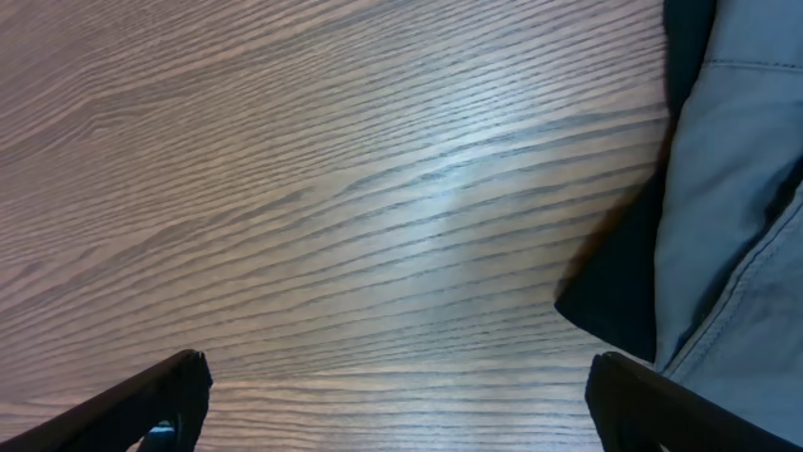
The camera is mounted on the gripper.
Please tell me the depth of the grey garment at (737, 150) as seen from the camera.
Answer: 6.2 inches
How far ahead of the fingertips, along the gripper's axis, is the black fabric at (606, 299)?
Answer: 3.8 inches
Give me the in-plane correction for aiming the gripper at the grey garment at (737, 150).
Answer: right 5.2 inches; up 1.3 inches
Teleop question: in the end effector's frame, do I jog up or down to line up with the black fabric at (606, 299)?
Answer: down
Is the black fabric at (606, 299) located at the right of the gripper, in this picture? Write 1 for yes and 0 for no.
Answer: 1
